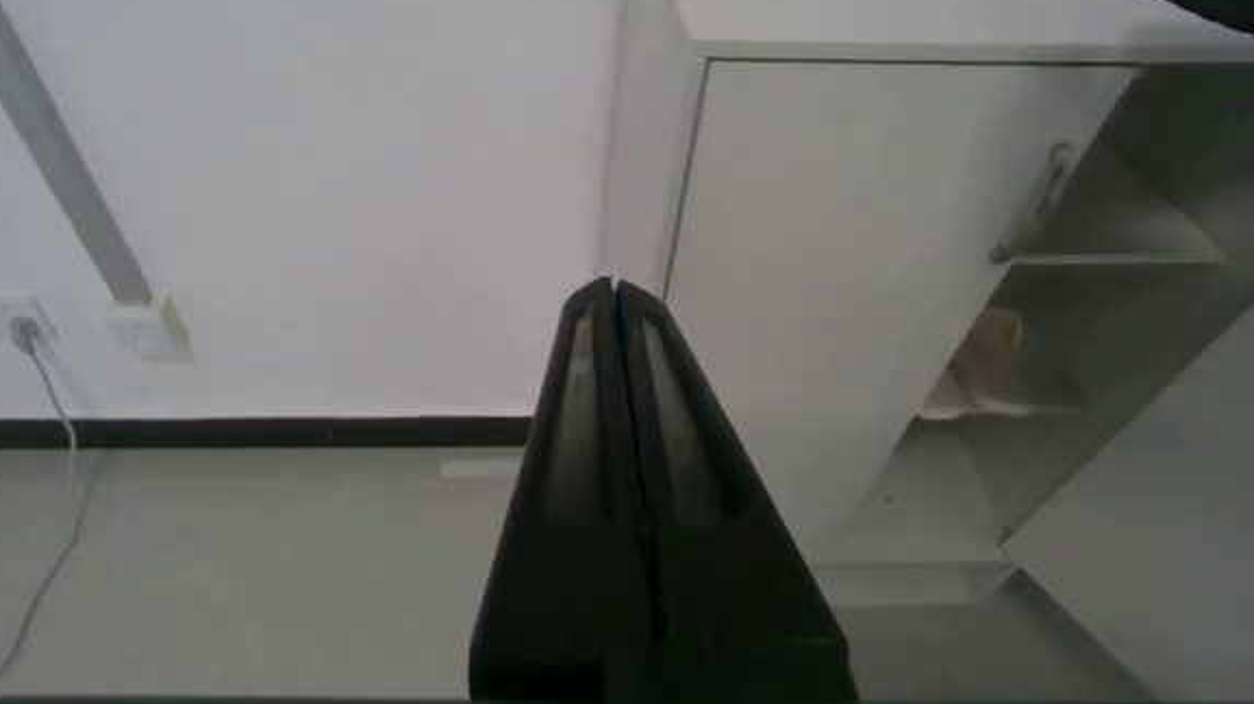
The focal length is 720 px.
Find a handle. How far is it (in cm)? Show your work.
Pixel: (1044, 203)
Edge pixels: (1005, 262), (1071, 146)
Apparent span = √((1071 − 1005)² + (262 − 146)²) = 133 px
Actual span ≈ 7.8 cm
Depth = focal length × actual span ÷ apparent span = 720 × 7.8 ÷ 133 = 42.2 cm
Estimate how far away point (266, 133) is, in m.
0.67
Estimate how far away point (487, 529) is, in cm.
92.4
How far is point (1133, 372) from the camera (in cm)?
64.6
